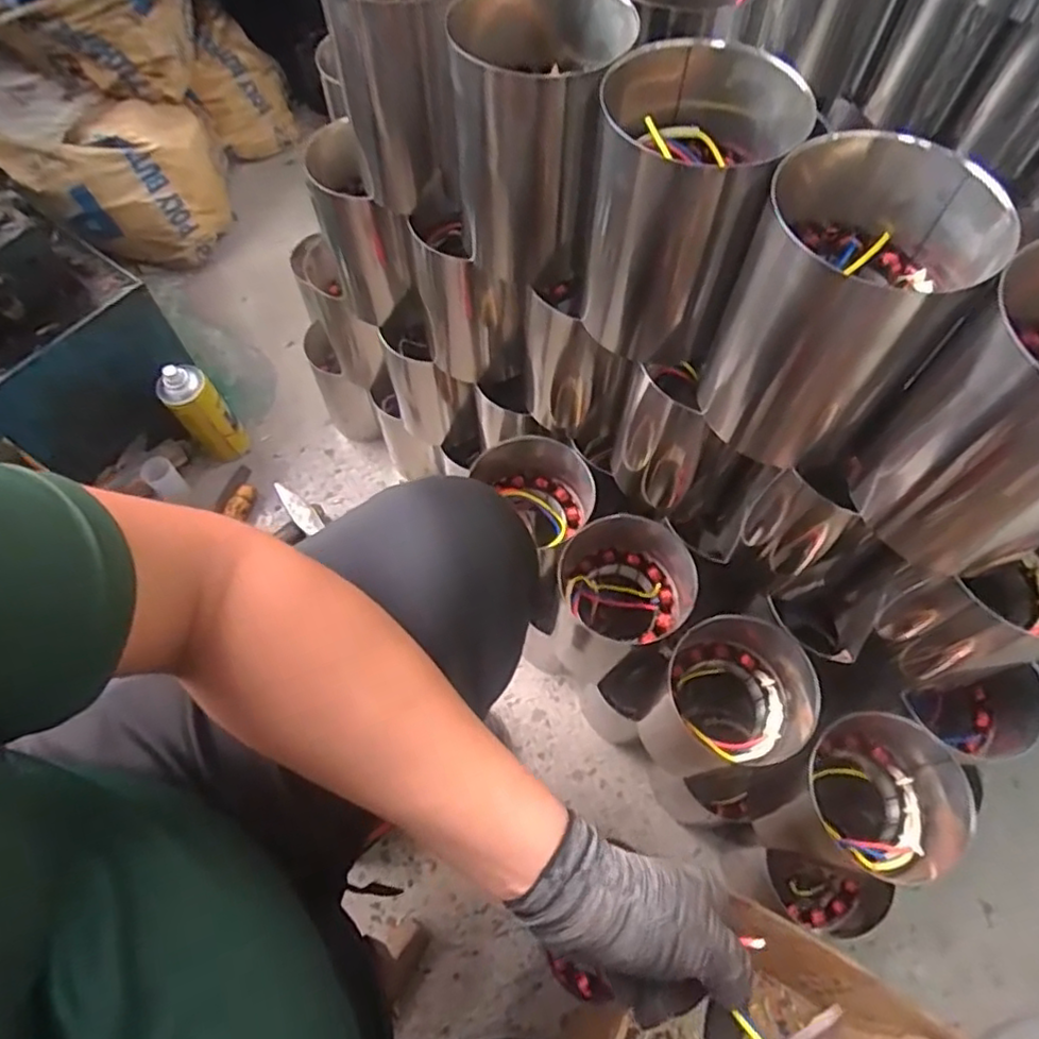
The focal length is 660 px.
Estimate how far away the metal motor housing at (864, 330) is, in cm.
42.6
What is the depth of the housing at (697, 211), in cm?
47.8
